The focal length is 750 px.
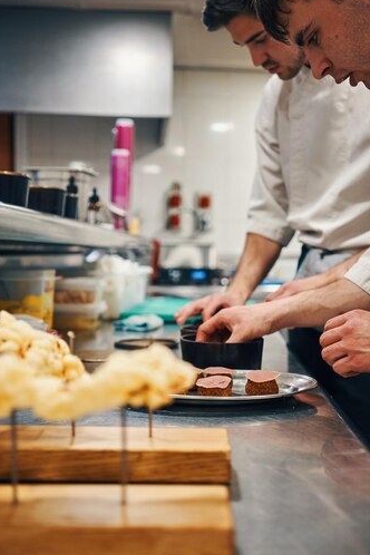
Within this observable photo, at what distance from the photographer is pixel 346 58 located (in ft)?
4.36

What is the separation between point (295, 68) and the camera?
2.01 m

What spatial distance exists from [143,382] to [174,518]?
110 millimetres

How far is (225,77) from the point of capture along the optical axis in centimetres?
655

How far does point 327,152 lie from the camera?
208 centimetres

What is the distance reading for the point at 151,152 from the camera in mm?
6434

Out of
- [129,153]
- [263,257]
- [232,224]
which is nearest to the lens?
[263,257]

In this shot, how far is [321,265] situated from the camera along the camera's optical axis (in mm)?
2115

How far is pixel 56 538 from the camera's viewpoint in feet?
1.88

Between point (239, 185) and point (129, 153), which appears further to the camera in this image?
point (239, 185)

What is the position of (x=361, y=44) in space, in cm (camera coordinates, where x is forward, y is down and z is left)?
(130, -41, -31)

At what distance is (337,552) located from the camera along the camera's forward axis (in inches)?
24.1

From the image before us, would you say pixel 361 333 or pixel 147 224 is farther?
pixel 147 224

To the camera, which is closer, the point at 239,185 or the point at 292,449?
the point at 292,449

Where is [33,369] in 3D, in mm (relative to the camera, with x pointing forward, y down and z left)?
(677, 83, 137)

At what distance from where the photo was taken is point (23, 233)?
132 centimetres

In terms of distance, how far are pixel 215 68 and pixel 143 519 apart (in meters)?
6.27

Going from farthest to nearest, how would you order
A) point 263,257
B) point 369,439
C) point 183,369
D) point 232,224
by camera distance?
point 232,224 → point 263,257 → point 369,439 → point 183,369

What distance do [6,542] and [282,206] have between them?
1960mm

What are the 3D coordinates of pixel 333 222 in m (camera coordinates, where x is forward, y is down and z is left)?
(2.02, -0.15, -0.41)

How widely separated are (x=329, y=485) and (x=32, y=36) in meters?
4.56

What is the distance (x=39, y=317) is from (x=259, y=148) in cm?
102

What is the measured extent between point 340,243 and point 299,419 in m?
1.03
